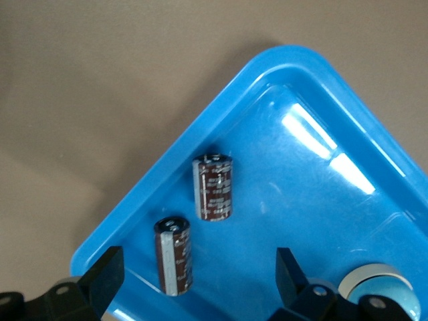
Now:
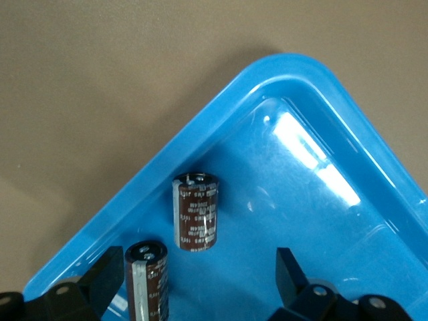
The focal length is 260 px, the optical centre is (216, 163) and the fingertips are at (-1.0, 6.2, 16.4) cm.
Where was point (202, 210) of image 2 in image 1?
[219, 184]
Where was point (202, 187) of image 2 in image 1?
[219, 164]
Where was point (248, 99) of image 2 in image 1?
[253, 87]
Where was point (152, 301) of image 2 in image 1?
[179, 267]
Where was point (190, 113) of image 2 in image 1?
[205, 101]
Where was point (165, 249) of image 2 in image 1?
[188, 222]
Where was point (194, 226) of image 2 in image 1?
[213, 198]
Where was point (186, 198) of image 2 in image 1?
[205, 175]
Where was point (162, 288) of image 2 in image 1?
[186, 256]
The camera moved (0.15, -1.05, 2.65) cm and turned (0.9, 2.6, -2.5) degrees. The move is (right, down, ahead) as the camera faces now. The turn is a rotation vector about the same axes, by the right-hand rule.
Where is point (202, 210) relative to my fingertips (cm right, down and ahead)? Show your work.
In image 1: (219, 184)
Lens distortion: small
With the camera's turn undone = (219, 184) rotated by (-0.9, -2.6, 2.5) degrees = (206, 188)
Disparity in y = 188 − 210 = -22 px
Pixels from centre = 188 − 163 = 25 px
Depth = (focal length × move down − pixels from centre × move ahead) ÷ disparity = (260 × (-1.05) − 25 × 2.65) ÷ (-22) = (-273 − 66.25) ÷ (-22) = -339.25 ÷ (-22) = 15.4 cm
Right of the camera = (x − centre x) × depth ÷ focal length = (202 − 216) × 15.4 ÷ 260 = -0.8 cm
Down from the camera = (y − centre y) × depth ÷ focal length = (210 − 163) × 15.4 ÷ 260 = 2.8 cm
From the fingertips = (right, down, depth) − fingertips = (-0.8, 2.8, 15.4) − (-1.0, 6.2, 16.4) = (0.2, -3.4, -1.0) cm
Would closing now pinch that exact spot? no
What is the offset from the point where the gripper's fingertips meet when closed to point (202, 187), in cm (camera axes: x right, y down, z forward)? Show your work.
In image 1: (219, 164)
Lens distortion: small
With the camera's turn undone = (219, 164) rotated by (-0.9, -2.6, 2.5) degrees = (207, 168)
Disparity in y = 168 − 187 = -19 px
Pixels from centre = 168 − 163 = 5 px
Depth = (focal length × move down − pixels from centre × move ahead) ÷ disparity = (260 × (-1.05) − 5 × 2.65) ÷ (-19) = (-273 − 13.25) ÷ (-19) = -286.25 ÷ (-19) = 15.1 cm
Right of the camera = (x − centre x) × depth ÷ focal length = (202 − 216) × 15.1 ÷ 260 = -0.8 cm
Down from the camera = (y − centre y) × depth ÷ focal length = (187 − 163) × 15.1 ÷ 260 = 1.4 cm
From the fingertips = (right, down, depth) − fingertips = (-0.8, 1.4, 15.1) − (-1.0, 6.2, 16.4) = (0.2, -4.8, -1.3) cm
Would closing now pinch that exact spot? no
